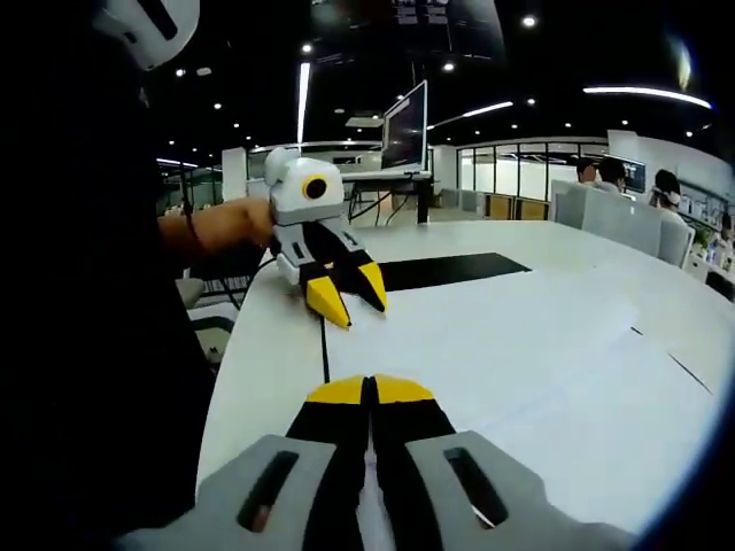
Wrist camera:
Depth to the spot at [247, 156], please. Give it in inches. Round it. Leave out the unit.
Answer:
197
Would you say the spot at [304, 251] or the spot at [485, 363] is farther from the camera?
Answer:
spot at [304, 251]
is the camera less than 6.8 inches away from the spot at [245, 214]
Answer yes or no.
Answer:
No
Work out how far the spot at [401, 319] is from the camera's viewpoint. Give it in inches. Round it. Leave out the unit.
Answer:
9
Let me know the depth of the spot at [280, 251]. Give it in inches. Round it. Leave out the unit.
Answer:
9
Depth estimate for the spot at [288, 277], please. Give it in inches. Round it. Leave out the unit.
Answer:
9
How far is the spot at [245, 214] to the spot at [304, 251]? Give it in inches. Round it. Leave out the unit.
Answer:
5
